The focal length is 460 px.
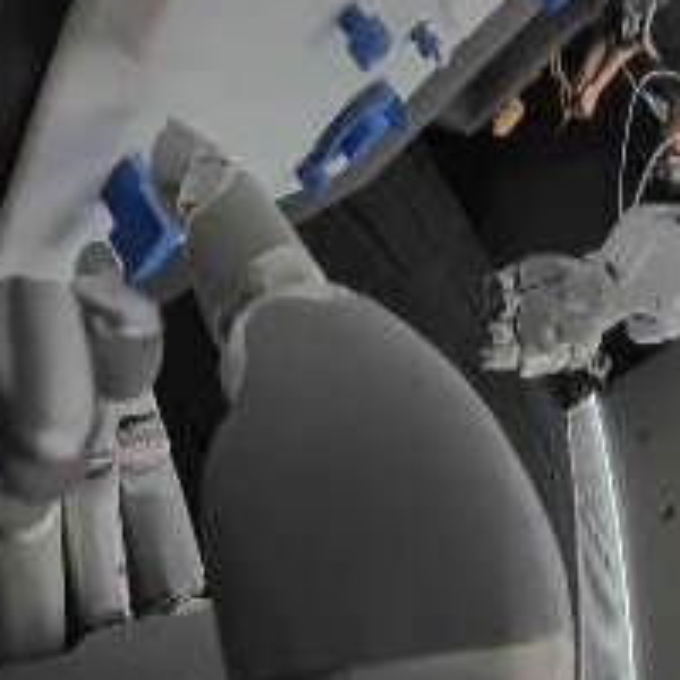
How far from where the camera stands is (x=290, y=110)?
8.17 inches

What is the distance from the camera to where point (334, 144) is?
28.9cm

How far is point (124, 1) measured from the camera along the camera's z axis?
72 mm

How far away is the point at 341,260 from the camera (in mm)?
1367

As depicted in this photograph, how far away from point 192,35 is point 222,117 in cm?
7.5

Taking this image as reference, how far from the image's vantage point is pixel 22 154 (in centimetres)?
9.1

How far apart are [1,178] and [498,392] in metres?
2.086

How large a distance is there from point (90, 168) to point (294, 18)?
67 millimetres

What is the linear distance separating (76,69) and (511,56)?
1.565 metres

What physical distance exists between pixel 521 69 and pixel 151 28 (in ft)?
5.211

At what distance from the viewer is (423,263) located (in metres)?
1.908

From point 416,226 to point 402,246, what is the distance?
0.286 meters

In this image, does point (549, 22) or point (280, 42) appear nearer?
point (280, 42)

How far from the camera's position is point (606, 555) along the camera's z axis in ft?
6.634

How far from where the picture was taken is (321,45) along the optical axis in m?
0.142

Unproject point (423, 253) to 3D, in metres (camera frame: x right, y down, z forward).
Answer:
(0.356, -0.289, 1.952)

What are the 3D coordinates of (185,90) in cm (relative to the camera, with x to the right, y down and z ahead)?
(-4.3, -6.0, 12.2)

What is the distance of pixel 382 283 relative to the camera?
4.979 ft

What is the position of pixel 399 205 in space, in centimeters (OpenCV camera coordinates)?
(26.7, -46.0, 198.9)
